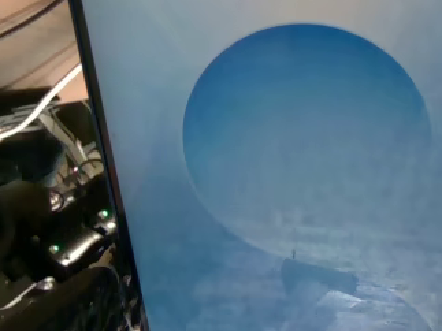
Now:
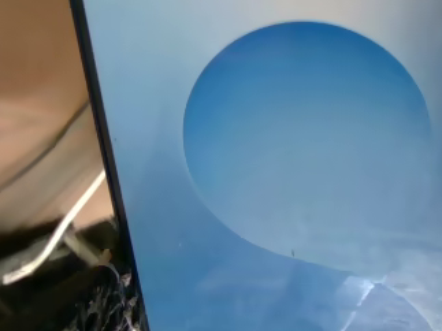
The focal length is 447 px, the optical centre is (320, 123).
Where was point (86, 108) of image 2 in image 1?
out of view
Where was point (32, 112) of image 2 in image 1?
out of view
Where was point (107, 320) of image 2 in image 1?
on the gripper
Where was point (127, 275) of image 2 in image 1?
on the gripper
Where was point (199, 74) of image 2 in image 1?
moved
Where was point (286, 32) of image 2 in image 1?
moved
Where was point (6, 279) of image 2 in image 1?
out of view
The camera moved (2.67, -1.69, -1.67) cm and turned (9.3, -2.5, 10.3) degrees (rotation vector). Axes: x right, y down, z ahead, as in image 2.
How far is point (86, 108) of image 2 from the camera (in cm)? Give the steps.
In image 1: out of view, so can't triangulate
Estimated depth: about 44.1 cm
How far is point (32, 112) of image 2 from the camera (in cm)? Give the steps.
In image 1: out of view, so can't triangulate
Estimated depth: about 37.3 cm
